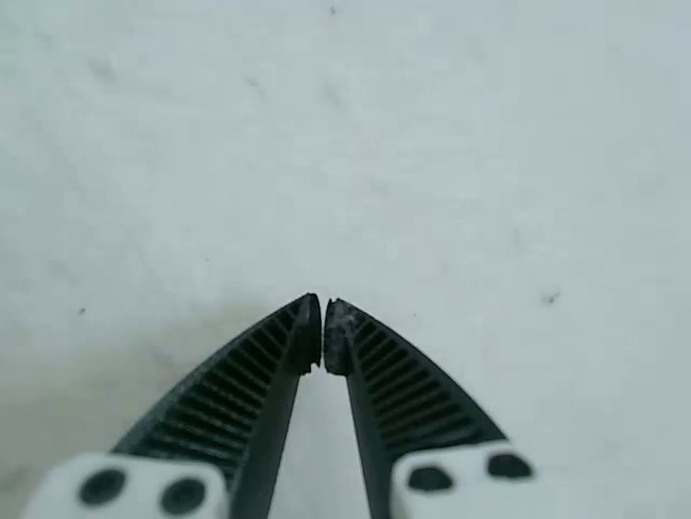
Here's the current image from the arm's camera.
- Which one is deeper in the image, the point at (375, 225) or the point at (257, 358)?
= point at (375, 225)
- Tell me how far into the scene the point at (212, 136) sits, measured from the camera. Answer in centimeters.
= 14.7
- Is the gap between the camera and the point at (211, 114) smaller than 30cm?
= yes
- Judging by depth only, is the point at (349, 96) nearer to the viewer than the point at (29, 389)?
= no
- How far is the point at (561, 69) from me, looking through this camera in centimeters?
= 17.8
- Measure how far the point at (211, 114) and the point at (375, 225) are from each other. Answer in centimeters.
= 6.1
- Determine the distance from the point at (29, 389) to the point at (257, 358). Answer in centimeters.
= 7.2
